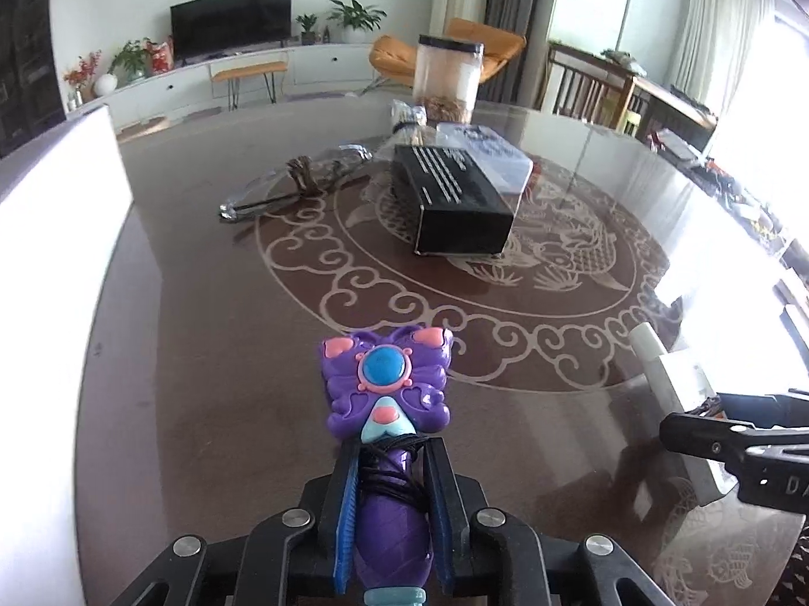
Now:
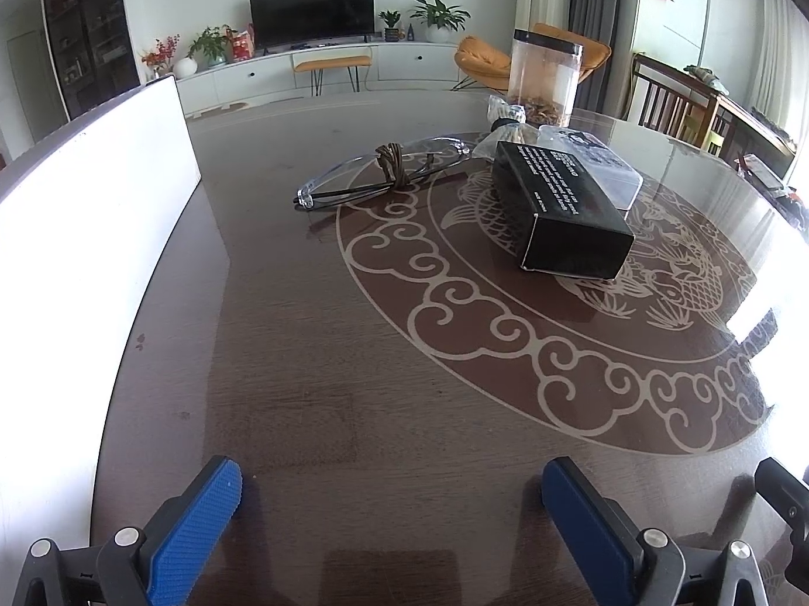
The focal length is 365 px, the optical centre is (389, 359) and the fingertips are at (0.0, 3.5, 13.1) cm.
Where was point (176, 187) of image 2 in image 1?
[113, 213]
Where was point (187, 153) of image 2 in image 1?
[120, 181]
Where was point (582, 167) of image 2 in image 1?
[472, 160]
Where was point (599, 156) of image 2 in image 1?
[491, 148]
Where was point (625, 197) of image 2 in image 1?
[516, 182]
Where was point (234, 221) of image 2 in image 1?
[165, 238]
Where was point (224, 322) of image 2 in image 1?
[163, 333]
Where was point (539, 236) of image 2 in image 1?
[426, 225]
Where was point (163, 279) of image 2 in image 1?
[109, 297]
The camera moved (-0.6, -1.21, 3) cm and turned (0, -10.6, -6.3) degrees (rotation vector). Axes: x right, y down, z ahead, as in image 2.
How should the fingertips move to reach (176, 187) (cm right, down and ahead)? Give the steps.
Same point in image 1: (113, 213)
Lens distortion: too large to triangulate
Estimated depth ~ 20.5 cm
Right of the camera ~ -15.1 cm
Down from the camera ~ -12.2 cm
From the fingertips = (right, down, depth) - fingertips = (-15.1, -12.2, 20.5) - (0.0, 3.5, 13.1) = (-15.1, -15.7, 7.4) cm
If I closed now, would that point be between the fingertips? no
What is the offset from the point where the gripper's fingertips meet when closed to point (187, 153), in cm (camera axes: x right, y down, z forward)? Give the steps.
Same point in image 1: (120, 181)
Lens distortion: too large to triangulate
Estimated depth ~ 21.6 cm
Right of the camera ~ -15.6 cm
Down from the camera ~ -15.9 cm
From the fingertips = (right, down, depth) - fingertips = (-15.6, -15.9, 21.6) - (0.0, 3.5, 13.1) = (-15.6, -19.4, 8.5) cm
If I closed now, would that point be between the fingertips? no
